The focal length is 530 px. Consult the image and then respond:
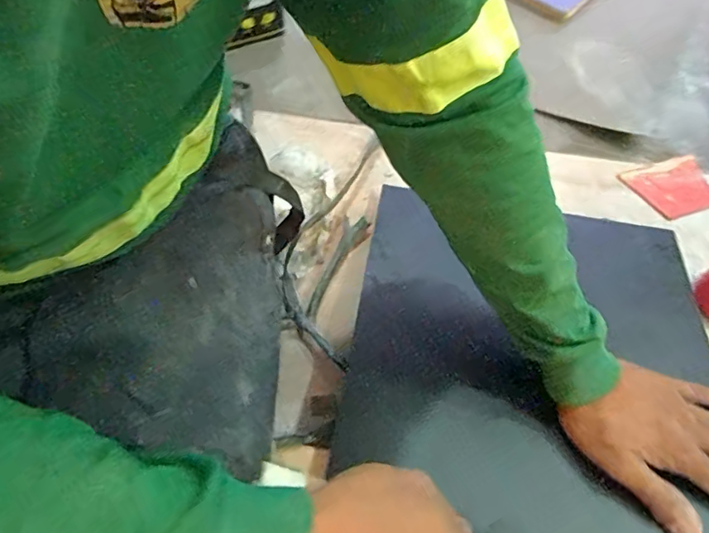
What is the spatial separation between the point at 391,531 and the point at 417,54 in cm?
26.7

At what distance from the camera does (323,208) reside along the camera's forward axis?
0.614 m

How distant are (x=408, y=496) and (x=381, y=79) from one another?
251 millimetres

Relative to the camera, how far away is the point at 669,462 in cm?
43.5

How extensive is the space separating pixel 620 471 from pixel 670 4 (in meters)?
0.911

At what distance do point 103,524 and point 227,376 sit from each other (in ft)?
0.541

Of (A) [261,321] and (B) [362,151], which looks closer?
(A) [261,321]

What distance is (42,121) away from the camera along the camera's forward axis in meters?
0.238

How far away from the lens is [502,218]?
390 mm

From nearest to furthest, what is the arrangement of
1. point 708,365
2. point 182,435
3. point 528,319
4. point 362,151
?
point 182,435 < point 528,319 < point 708,365 < point 362,151

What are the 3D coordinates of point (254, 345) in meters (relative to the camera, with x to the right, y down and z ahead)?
(-0.082, 0.063, 0.440)

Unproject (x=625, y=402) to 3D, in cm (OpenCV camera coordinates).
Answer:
(22.6, 11.2, 44.6)

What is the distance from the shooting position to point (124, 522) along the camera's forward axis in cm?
25.0

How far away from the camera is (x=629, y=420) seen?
43.6cm

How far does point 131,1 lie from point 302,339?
38.5 cm

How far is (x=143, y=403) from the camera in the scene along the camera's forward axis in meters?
0.384

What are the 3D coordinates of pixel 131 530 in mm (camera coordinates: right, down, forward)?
(-101, 119, 249)

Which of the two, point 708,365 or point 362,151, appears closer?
point 708,365

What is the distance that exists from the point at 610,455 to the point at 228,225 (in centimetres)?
36.8

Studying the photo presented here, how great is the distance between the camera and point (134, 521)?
0.251 metres

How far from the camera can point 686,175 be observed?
696 millimetres

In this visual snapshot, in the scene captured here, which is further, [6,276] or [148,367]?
[148,367]

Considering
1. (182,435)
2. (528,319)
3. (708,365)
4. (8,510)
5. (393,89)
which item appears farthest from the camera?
(708,365)
